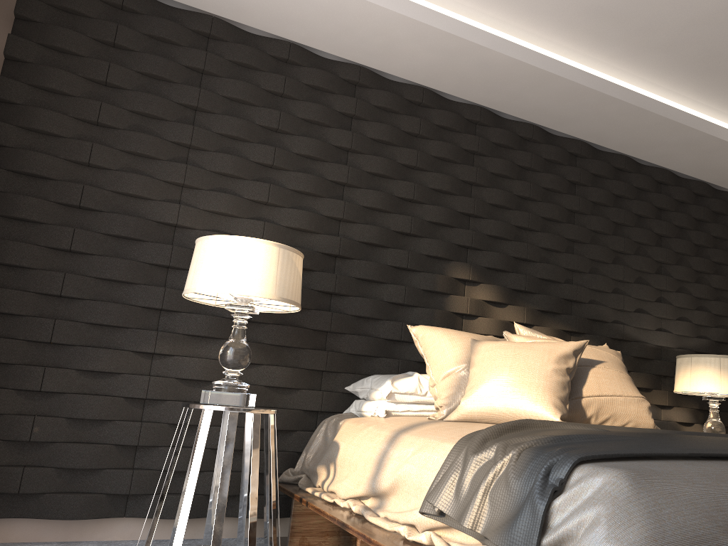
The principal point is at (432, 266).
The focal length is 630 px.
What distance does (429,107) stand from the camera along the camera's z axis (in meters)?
3.72

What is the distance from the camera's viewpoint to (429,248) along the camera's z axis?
3.54m

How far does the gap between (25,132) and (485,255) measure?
7.75 ft

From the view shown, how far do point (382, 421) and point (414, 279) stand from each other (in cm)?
101

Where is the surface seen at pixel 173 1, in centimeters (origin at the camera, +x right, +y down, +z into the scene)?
(-131, -134, 315)

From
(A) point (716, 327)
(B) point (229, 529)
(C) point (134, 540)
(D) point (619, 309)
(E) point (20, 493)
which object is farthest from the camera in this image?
(A) point (716, 327)

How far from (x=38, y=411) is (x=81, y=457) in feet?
0.84

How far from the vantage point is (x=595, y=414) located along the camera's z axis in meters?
2.57

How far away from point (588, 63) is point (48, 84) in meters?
2.77

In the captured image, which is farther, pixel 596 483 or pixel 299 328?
pixel 299 328

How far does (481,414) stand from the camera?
2.43 meters

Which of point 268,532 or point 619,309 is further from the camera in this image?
point 619,309

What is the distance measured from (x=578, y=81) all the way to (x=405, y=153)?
3.46 feet

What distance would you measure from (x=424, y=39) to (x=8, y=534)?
2880 mm

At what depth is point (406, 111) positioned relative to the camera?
362cm

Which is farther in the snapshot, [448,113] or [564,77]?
[448,113]

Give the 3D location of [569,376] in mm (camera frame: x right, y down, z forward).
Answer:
(546, 439, 2506)

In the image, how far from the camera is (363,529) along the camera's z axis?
202cm

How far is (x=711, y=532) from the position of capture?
49.2 inches

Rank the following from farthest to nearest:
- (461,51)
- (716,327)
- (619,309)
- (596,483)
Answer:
(716,327)
(619,309)
(461,51)
(596,483)

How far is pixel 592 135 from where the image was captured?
4.15 m

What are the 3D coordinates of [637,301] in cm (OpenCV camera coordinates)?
(140, 24, 427)

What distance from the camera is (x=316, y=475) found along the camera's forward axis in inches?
108
